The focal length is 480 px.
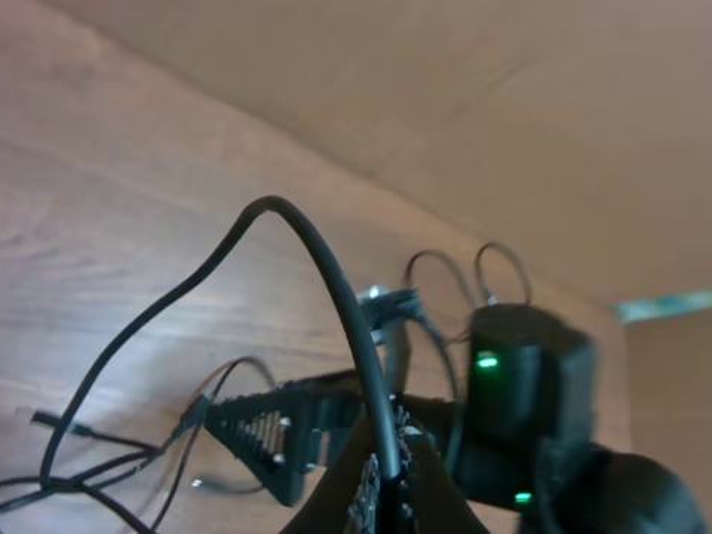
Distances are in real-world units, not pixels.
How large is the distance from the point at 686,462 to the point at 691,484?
40 millimetres

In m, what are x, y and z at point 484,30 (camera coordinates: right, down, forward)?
(0.131, -0.241, 0.481)

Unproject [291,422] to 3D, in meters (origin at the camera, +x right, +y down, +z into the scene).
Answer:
(-0.036, 0.089, 0.279)

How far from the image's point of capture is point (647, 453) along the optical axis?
934 millimetres

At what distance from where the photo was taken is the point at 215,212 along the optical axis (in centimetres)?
58.7

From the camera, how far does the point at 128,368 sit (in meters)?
0.494

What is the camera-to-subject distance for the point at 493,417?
0.267 metres

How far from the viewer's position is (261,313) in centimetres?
58.7

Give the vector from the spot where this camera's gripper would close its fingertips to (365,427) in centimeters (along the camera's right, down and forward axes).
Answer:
(-0.5, -0.5, -0.9)

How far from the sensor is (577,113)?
0.559m

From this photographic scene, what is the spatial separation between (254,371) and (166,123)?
30.7cm

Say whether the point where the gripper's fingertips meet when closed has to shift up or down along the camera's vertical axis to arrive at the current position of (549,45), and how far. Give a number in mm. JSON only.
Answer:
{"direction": "up", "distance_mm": 264}

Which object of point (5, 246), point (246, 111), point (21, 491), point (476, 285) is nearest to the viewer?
point (21, 491)

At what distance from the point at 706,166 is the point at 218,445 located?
696mm

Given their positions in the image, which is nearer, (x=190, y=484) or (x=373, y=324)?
(x=373, y=324)

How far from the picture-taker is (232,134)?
2.059 ft

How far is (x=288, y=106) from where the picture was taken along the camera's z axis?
62.7cm

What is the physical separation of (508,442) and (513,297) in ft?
2.074

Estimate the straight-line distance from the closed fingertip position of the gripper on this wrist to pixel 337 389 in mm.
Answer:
199

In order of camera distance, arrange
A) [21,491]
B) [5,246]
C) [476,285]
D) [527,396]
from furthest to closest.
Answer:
[476,285] → [5,246] → [21,491] → [527,396]

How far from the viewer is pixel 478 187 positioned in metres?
0.724

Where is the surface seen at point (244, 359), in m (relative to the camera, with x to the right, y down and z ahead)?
(-0.126, 0.106, 0.561)

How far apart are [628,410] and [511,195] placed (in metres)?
0.609

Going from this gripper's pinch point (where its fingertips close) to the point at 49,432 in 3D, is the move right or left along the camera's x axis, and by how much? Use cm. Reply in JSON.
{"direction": "left", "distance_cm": 27.7}

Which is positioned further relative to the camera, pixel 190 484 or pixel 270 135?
pixel 270 135

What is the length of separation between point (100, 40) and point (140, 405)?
40.6 cm

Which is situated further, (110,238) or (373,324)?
(110,238)
